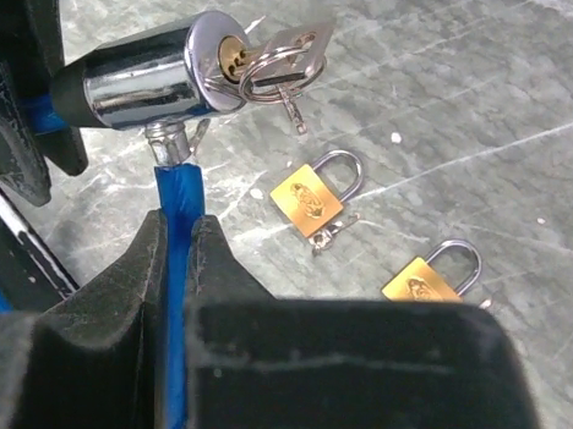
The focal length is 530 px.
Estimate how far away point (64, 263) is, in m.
0.369
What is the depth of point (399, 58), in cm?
33.8
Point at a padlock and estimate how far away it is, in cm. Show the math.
Location: (418, 285)
Edge pixels: (402, 270), (480, 270)
Size in pixels = 480 − 402 = 78 px
Physical size ≈ 4.8 cm
Depth = focal length × physical size ÷ size in pixels = 530 × 4.8 ÷ 78 = 32.6 cm
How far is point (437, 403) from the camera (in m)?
0.030
